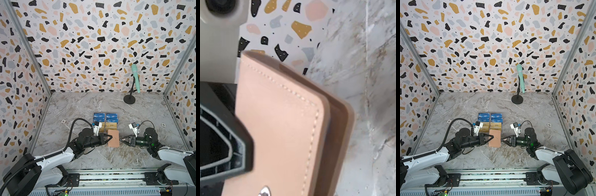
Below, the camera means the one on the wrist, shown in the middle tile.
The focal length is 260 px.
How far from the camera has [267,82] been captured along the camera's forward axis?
0.119 meters

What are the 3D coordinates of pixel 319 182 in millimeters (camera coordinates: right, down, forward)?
(9, 30, 96)

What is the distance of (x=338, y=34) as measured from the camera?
57.0cm

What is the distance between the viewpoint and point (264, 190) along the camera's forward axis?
0.118 metres

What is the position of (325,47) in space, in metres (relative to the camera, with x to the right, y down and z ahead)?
(0.070, -0.110, 0.620)

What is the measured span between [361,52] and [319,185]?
36.1 centimetres

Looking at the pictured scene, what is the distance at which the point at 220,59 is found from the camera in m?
0.201

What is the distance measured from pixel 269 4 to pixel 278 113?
65.0 centimetres

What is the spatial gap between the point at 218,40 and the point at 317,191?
0.137 meters

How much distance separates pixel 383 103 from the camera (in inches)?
12.24

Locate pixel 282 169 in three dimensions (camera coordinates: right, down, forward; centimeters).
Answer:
(-0.6, 2.8, 10.7)

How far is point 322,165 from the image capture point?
0.094 metres

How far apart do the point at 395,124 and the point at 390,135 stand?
0.044 ft

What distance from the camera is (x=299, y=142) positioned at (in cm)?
9.7

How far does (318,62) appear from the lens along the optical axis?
61.9 centimetres

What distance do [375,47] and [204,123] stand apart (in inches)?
11.39

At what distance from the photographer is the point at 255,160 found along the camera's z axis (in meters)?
0.127
